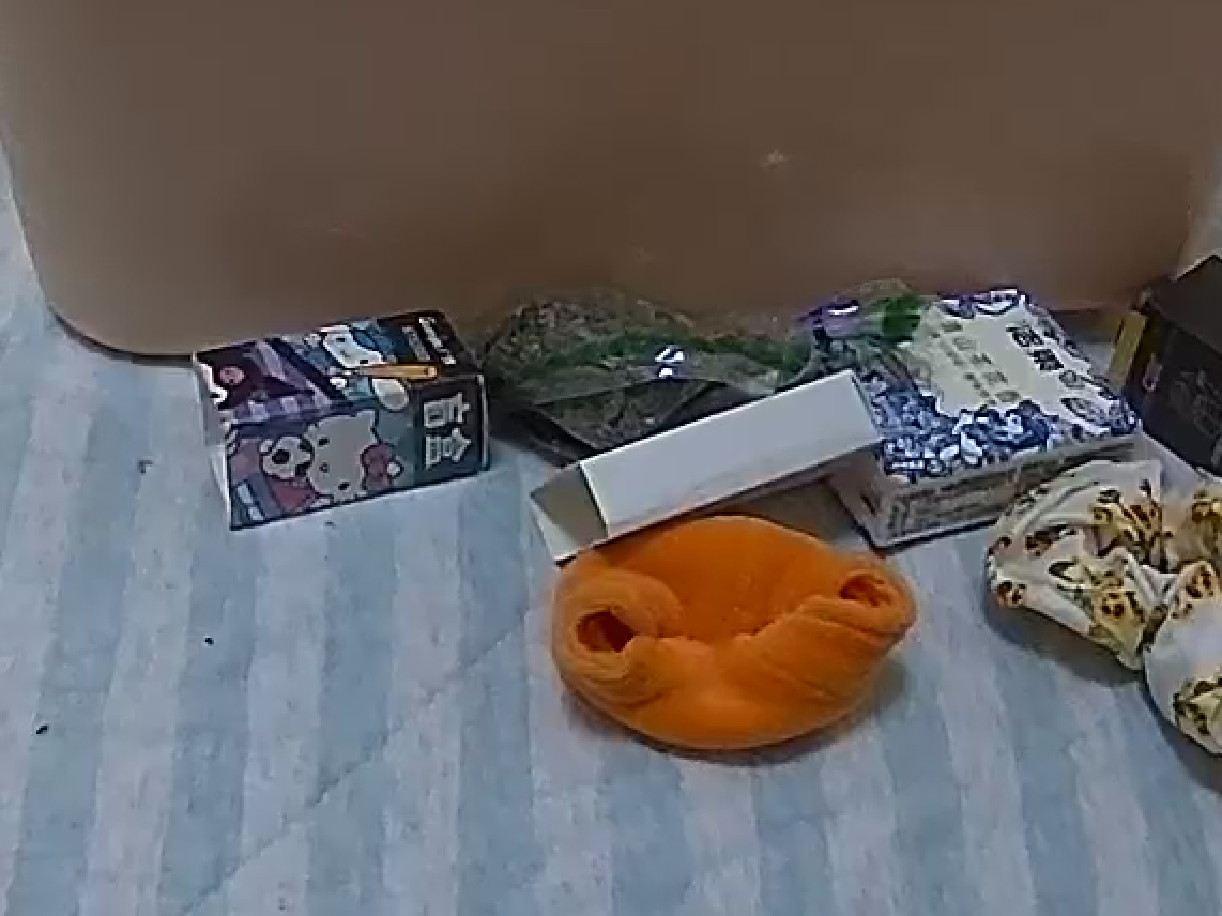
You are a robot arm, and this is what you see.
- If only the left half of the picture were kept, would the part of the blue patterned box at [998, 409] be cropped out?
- Yes.
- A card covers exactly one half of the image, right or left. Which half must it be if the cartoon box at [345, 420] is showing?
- Right.
